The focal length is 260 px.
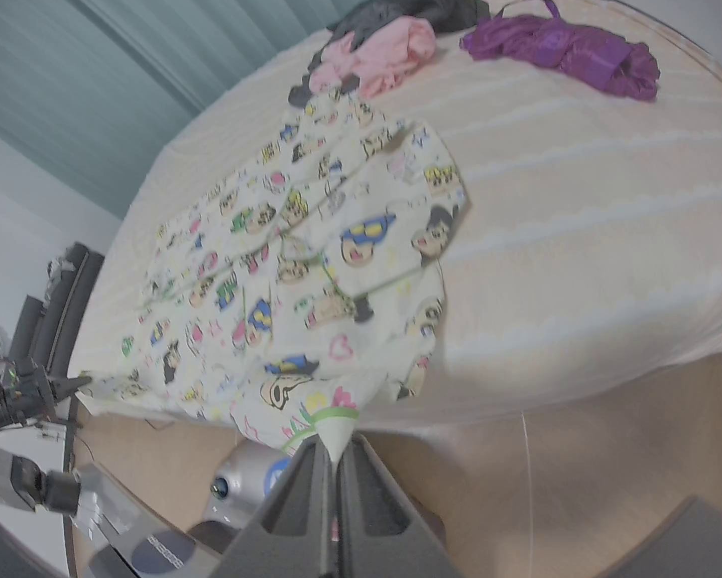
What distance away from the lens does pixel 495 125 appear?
0.253 metres

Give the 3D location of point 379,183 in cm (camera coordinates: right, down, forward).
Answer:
(2.2, -11.5, 27.5)

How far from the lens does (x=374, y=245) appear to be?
0.229 m

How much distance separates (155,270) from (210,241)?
196 mm

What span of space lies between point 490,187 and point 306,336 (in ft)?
0.710

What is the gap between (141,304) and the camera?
41.2 centimetres

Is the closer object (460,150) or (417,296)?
(417,296)

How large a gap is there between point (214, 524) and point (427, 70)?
0.811 meters

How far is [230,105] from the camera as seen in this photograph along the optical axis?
32.66 inches

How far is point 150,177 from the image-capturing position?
3.324 ft

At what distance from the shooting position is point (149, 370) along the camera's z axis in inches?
12.70

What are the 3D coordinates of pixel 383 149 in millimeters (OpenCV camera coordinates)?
(30, -166, 291)

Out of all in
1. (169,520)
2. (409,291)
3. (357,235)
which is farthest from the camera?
(169,520)

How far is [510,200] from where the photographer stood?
0.211 metres

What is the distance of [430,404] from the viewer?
20.7 cm

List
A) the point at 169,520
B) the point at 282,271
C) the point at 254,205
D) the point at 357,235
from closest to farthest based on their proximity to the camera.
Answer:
the point at 357,235, the point at 282,271, the point at 254,205, the point at 169,520

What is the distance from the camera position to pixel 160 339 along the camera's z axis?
1.094 ft

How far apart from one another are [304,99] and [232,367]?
1.748 ft

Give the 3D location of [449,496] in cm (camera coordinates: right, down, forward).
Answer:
(19.7, 42.4, 44.1)

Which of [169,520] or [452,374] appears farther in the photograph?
[169,520]

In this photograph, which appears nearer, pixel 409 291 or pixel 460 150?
pixel 409 291

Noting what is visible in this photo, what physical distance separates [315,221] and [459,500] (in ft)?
1.930

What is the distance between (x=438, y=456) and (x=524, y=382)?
429 millimetres
